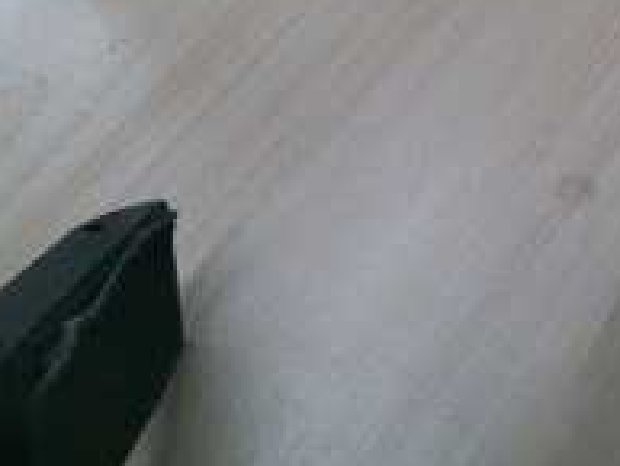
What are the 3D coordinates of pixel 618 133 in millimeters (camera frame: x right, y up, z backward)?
(53, 17, -115)

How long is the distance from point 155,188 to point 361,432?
0.05m

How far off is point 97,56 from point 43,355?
81mm

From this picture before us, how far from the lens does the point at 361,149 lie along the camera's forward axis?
11.9cm

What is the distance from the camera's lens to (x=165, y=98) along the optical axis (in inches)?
5.02

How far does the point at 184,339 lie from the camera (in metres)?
0.11

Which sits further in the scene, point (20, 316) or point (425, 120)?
point (425, 120)

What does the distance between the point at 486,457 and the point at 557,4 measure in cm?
8.5

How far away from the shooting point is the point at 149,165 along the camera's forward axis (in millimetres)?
122

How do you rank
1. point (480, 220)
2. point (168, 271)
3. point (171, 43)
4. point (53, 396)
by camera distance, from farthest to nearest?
point (171, 43) → point (480, 220) → point (168, 271) → point (53, 396)

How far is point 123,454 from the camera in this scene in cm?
8.1

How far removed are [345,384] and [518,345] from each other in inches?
1.03

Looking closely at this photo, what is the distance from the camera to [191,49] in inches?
5.18

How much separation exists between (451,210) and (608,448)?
42mm

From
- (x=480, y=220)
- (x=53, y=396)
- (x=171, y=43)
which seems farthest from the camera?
(x=171, y=43)

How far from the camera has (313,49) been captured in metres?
0.13

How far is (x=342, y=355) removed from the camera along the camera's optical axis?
104 mm

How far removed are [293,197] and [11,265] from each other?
4.6 cm

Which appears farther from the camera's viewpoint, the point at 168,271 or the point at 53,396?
the point at 168,271

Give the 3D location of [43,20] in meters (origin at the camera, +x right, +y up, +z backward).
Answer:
(-0.050, 0.041, -0.138)

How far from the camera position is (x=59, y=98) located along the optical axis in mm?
130

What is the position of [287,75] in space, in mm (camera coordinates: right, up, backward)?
(-4, 29, -127)

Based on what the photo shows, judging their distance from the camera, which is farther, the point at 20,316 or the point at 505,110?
the point at 505,110
